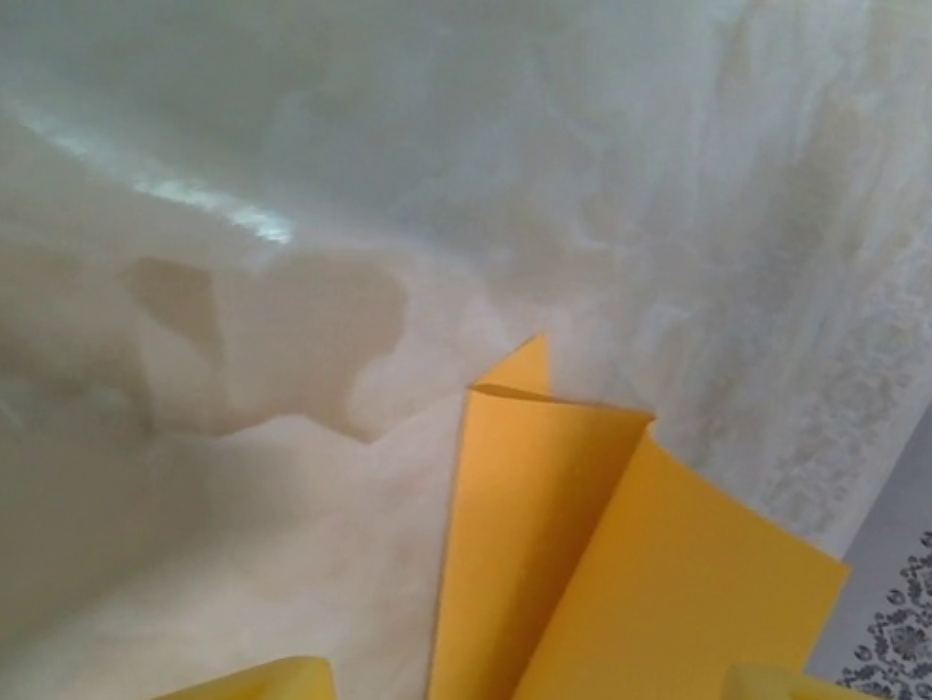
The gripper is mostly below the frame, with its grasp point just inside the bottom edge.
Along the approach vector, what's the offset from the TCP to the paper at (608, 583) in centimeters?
5.6 centimetres
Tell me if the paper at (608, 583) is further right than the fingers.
yep
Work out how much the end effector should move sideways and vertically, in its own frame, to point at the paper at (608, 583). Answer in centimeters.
right by 1.6 centimetres; down by 2.6 centimetres
